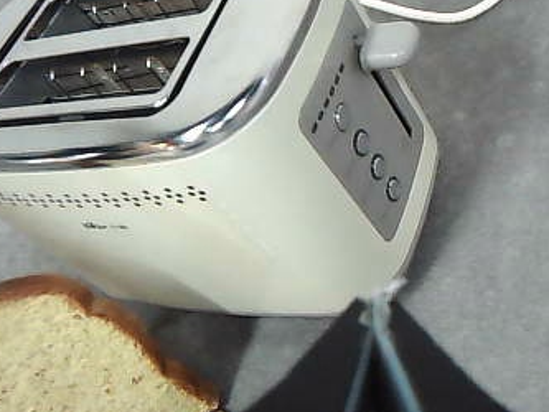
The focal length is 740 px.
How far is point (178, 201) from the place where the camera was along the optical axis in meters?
0.361

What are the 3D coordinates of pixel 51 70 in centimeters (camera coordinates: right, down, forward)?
(-12.3, -7.7, 43.9)

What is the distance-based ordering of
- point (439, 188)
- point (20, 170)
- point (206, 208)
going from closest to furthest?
point (206, 208), point (20, 170), point (439, 188)

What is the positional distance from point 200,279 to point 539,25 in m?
0.289

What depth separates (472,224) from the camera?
1.435 ft

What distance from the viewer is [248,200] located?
34.8 cm

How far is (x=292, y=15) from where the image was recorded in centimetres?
33.6

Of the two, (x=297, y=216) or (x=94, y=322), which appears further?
(x=94, y=322)

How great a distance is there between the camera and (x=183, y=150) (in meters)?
0.326

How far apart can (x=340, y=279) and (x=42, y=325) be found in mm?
153

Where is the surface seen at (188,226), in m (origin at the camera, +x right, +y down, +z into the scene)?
(-0.042, 0.010, 0.380)

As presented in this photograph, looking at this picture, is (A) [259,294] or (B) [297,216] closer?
(B) [297,216]

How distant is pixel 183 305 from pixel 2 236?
0.860 feet

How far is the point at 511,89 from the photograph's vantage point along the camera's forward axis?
479 mm

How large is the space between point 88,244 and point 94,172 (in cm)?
9.9

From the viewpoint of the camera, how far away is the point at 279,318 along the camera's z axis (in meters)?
0.475

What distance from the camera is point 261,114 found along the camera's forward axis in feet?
1.050

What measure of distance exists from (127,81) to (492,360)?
0.806 feet

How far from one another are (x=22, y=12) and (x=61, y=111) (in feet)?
0.420

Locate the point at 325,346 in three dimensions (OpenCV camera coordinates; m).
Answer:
(0.007, 0.020, 0.109)

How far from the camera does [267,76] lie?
1.053 ft

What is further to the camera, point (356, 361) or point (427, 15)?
point (427, 15)

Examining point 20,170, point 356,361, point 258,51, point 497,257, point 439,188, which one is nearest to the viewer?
point 356,361
